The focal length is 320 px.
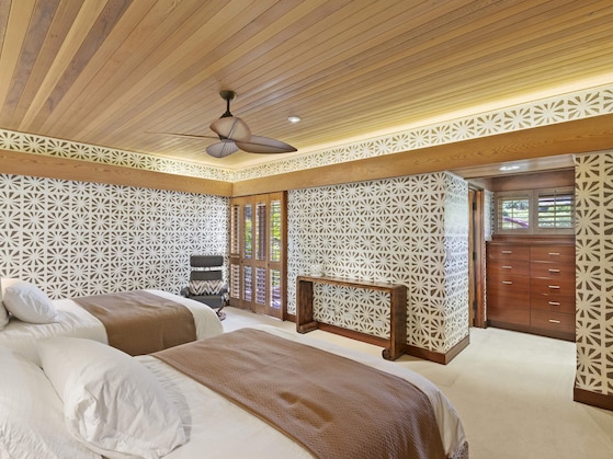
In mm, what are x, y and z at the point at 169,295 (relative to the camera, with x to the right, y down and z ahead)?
(-1541, 741, 3662)

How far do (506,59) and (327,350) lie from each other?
2.41 m

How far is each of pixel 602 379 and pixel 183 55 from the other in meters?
4.05

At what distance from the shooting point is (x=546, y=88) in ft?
9.03

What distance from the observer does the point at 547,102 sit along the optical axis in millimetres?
2911

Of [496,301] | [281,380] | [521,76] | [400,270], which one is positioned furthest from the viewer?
[496,301]

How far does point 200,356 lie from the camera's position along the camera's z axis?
193cm

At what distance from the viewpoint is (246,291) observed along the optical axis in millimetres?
5789

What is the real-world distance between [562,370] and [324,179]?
134 inches

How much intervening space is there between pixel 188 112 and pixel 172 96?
361mm

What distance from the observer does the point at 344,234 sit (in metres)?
4.40

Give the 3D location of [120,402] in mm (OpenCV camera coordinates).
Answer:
(-674, 628, 1182)

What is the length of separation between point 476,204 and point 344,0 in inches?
151

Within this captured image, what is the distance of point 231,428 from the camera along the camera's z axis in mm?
1238

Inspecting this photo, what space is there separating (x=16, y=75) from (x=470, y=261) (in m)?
5.30

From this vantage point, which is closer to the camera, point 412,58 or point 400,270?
point 412,58

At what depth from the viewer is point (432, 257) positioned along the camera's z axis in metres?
3.53

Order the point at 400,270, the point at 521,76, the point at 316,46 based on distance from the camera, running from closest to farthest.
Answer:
the point at 316,46 < the point at 521,76 < the point at 400,270

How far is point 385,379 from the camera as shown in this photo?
1592 mm

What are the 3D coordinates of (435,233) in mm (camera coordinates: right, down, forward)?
(1432, 48, 3506)

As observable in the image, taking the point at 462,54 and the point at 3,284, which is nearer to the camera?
the point at 462,54

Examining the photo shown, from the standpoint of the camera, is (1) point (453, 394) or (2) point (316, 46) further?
(1) point (453, 394)

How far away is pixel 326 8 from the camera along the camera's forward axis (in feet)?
5.82
